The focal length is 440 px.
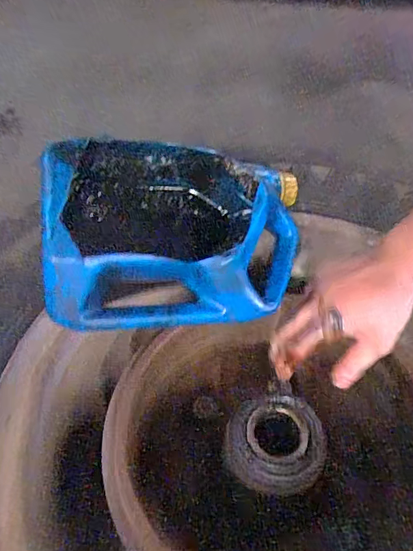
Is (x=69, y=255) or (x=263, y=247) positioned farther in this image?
(x=263, y=247)

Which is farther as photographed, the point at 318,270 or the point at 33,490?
the point at 318,270

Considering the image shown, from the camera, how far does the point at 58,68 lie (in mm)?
413

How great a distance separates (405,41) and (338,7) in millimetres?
255

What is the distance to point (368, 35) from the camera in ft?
4.725

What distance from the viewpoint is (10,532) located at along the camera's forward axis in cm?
38.0

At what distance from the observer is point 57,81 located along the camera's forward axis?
431mm

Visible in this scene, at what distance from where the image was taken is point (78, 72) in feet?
1.388

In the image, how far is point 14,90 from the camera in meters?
0.440

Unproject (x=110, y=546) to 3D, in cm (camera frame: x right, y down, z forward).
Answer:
(-8.7, 24.5, 39.6)

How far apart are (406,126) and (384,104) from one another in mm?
115

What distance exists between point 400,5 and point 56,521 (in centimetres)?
166.4

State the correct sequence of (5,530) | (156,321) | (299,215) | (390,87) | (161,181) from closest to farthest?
(5,530) → (156,321) → (161,181) → (299,215) → (390,87)

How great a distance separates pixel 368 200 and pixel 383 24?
108.9 centimetres

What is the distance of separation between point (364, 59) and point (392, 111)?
0.222 meters

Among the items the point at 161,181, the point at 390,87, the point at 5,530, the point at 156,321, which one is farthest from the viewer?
the point at 390,87

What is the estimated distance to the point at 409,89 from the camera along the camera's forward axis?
1.581m

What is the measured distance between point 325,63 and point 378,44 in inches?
7.46

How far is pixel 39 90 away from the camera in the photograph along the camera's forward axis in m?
0.440

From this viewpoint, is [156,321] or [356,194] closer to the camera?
[156,321]

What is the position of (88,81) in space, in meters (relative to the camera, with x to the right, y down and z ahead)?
(-0.119, -0.196, 0.441)

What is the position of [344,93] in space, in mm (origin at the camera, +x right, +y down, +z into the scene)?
(493, -646, 1558)

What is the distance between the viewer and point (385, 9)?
141.0cm
